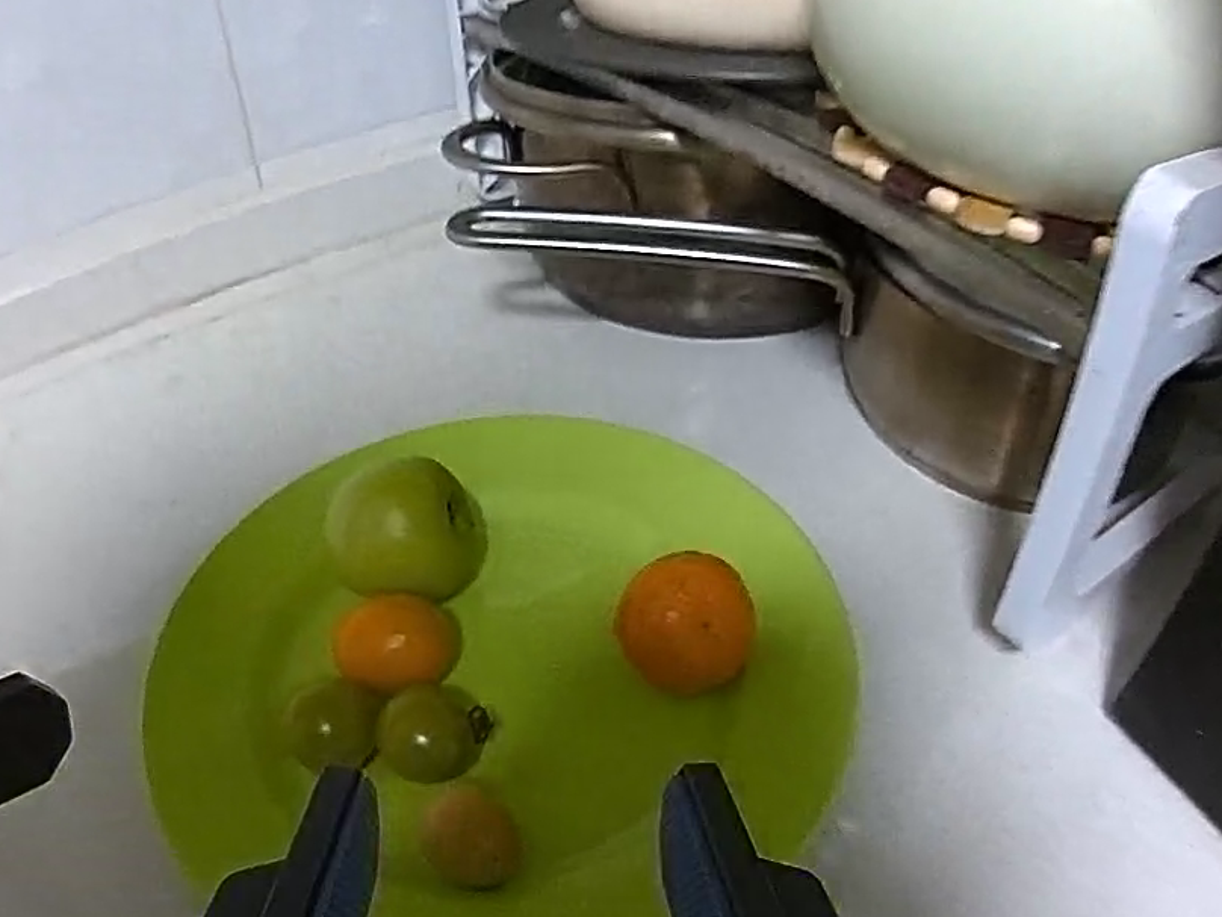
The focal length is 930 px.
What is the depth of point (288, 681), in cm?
29.5
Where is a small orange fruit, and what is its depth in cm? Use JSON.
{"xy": [685, 621], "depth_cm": 26.0}
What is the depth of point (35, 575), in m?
0.349
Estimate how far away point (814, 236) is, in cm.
35.4
